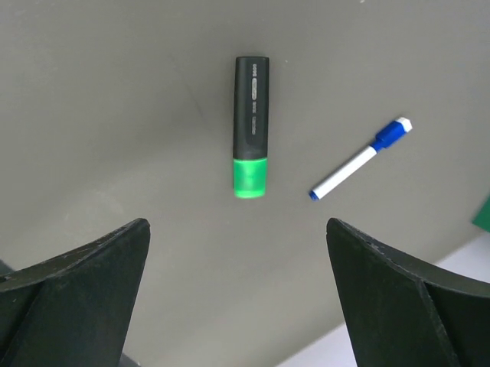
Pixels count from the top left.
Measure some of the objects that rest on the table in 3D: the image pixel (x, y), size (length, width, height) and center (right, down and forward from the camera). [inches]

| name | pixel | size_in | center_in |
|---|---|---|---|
| black and green highlighter | [252, 75] | [4.1, 1.0, 0.7] | [0.1, -1.6, 9.0] |

